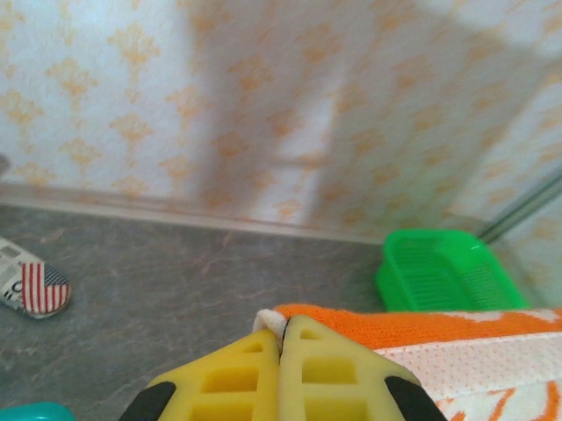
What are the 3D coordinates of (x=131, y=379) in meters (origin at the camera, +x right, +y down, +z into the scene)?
(-0.187, 0.216, 0.441)

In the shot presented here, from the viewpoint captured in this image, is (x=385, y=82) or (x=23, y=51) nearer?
(x=23, y=51)

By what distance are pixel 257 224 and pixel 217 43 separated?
34.6 cm

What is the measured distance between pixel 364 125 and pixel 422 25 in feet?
0.509

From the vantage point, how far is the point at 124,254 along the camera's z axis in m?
0.543

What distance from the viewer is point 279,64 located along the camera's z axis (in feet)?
1.460

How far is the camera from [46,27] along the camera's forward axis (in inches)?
15.04

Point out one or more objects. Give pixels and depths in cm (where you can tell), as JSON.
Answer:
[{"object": "green basket", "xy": [443, 272], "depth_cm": 73.2}, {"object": "orange hem", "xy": [413, 326]}, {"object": "small striped shoe", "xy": [35, 285], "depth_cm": 43.9}]

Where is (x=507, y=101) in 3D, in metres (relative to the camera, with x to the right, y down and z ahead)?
(0.356, -0.170, 0.526)

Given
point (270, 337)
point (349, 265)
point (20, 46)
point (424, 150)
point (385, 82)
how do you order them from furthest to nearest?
1. point (349, 265)
2. point (424, 150)
3. point (385, 82)
4. point (20, 46)
5. point (270, 337)

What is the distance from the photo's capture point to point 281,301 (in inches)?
22.88

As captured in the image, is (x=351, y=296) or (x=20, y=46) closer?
(x=20, y=46)

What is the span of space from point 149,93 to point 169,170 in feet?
0.463

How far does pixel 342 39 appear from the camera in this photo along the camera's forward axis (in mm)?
428

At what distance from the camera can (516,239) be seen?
749mm

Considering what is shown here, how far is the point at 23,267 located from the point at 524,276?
902 millimetres

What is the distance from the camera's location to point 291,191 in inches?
25.03

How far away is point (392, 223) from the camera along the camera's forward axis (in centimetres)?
75.0
